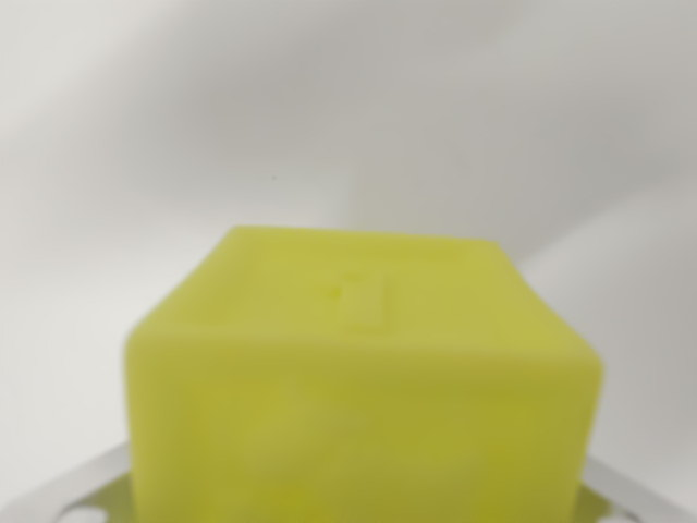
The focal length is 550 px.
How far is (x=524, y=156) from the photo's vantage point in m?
0.160

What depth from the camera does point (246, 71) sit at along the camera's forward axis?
0.154 metres

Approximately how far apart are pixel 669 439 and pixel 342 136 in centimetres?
14.2

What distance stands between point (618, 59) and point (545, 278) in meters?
0.065

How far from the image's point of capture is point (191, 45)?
153 millimetres

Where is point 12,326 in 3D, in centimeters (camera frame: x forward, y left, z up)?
(17.5, 10.8, -2.0)

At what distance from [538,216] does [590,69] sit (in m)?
0.043

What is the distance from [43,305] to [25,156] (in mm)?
46

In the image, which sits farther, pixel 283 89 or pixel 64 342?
pixel 64 342

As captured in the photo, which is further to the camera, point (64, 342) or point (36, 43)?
point (64, 342)

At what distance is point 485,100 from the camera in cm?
15.6

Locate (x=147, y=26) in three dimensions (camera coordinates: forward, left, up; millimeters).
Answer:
(152, 57, 65)

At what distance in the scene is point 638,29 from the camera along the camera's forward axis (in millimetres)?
151

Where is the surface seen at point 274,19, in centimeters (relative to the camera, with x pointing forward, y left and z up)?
(15.1, 2.2, 6.6)

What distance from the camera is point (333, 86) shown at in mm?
155

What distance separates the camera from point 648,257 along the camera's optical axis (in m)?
0.167

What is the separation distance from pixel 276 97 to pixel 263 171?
2.1 cm

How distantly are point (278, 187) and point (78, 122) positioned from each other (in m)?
0.059

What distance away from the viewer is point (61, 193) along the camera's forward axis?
16.4 centimetres

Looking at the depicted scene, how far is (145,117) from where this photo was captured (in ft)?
0.517

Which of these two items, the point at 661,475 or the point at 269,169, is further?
the point at 661,475
